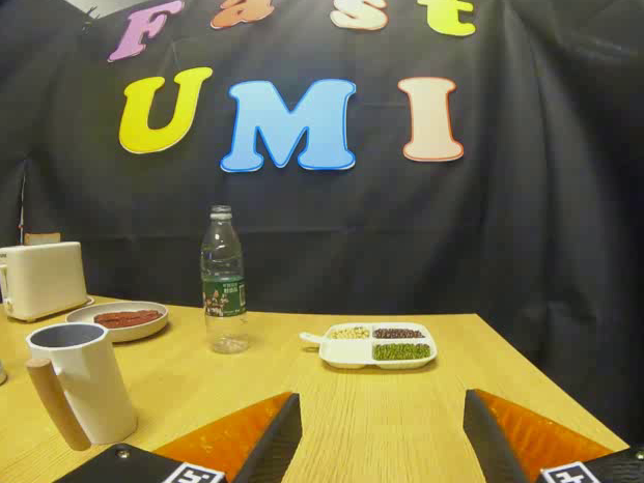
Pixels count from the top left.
The distance between the camera and the point at <342, 183> comes out to 84 cm.
The point at <261, 442> appears at a camera distance of 10 cm.
Of the point at <221, 372> and the point at <311, 437>, the camera is closer to the point at <311, 437>.
Straight-line distance, the point at <314, 115> to the point at <310, 325>: 62 cm.
